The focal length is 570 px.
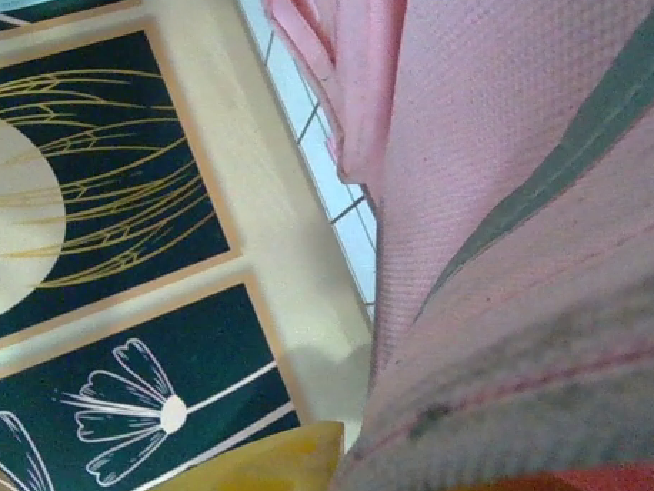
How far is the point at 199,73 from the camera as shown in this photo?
72.8cm

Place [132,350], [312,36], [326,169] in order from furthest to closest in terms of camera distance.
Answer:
1. [132,350]
2. [326,169]
3. [312,36]

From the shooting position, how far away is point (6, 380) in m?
0.638

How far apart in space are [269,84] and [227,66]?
5.9 cm

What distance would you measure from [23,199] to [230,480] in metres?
0.696

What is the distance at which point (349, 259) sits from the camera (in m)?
0.637

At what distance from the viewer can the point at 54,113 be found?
68.8 centimetres

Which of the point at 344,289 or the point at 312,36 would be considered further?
the point at 344,289

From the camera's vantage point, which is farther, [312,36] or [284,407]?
[284,407]

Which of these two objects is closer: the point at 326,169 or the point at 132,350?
the point at 326,169

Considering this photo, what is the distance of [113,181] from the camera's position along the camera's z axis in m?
0.692

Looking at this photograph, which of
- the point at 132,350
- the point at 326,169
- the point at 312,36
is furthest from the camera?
the point at 132,350

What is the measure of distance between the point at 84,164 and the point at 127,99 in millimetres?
99

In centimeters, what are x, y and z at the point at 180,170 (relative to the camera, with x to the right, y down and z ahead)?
(-18.3, -9.4, 70.9)

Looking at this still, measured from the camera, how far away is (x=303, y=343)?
2.326ft

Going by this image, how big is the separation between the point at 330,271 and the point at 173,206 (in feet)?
0.698

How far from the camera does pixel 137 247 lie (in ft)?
2.255

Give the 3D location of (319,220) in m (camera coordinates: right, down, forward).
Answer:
(-0.010, -0.032, 0.729)

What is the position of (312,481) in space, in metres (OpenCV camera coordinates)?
(-0.002, 0.029, 0.070)

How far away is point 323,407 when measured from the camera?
70.4 cm

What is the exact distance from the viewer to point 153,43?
72.4cm

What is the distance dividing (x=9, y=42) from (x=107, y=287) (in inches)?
12.82
